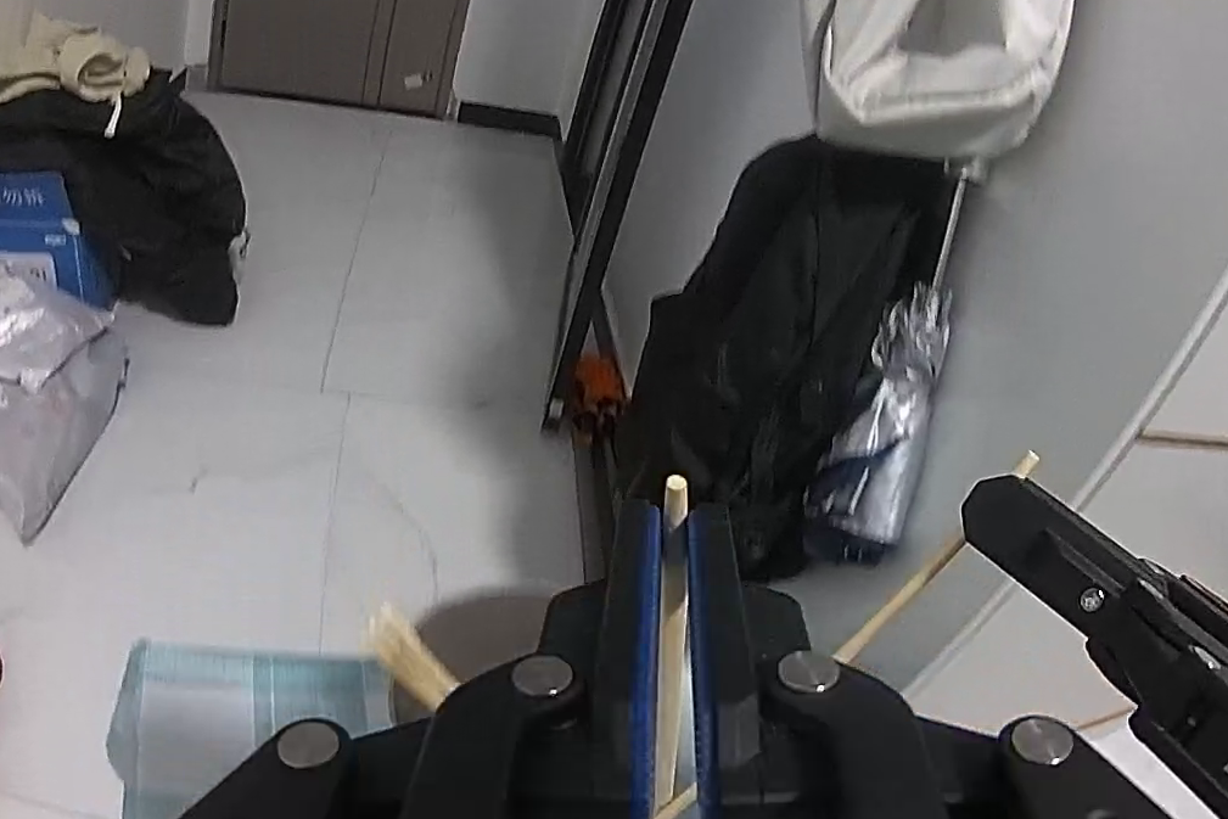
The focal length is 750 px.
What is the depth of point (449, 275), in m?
1.623
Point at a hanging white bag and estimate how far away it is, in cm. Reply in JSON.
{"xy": [951, 3], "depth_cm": 47.9}
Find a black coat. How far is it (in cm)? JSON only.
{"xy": [780, 343], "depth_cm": 54.1}
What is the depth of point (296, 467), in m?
1.050
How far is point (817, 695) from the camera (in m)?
0.077
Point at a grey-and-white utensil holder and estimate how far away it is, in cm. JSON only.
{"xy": [476, 617], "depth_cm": 30.2}
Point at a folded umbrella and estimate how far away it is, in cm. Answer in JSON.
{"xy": [890, 428], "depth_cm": 53.8}
